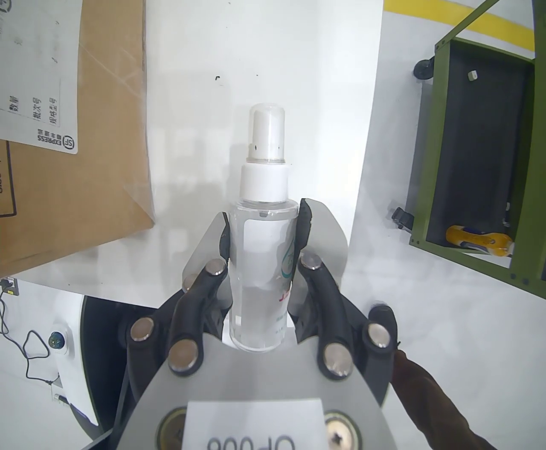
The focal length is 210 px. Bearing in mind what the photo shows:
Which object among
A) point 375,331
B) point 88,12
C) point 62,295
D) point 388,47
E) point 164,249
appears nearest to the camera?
point 375,331

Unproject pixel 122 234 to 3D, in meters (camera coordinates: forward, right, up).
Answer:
(0.145, -0.103, -0.011)

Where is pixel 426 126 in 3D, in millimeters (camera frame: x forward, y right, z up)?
(708, 593, 341)

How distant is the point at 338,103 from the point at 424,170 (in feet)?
2.10

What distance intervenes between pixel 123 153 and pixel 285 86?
0.13 meters

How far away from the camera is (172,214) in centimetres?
18.1

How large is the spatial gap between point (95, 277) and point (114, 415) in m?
0.72

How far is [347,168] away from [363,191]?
2.166 ft

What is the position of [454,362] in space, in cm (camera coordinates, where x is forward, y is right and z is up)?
(83.5, 85.6, -64.7)

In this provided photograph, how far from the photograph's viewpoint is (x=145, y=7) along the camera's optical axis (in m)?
0.16

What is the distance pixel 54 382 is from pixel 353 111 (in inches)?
62.25

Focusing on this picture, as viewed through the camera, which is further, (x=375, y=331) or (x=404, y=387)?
(x=404, y=387)

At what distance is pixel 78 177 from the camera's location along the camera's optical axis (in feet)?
0.36

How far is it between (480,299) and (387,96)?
3.045 ft

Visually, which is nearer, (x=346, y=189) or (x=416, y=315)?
(x=346, y=189)

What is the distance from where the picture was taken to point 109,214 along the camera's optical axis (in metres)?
0.13

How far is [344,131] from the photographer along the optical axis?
16.3 cm

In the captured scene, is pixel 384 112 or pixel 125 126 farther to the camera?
pixel 384 112

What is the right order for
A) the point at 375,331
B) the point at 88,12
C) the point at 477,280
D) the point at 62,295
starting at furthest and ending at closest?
the point at 477,280 → the point at 62,295 → the point at 88,12 → the point at 375,331

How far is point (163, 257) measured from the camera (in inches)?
7.32

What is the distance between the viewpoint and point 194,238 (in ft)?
0.60

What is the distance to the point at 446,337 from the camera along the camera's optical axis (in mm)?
823

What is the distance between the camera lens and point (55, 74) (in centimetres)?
9.3
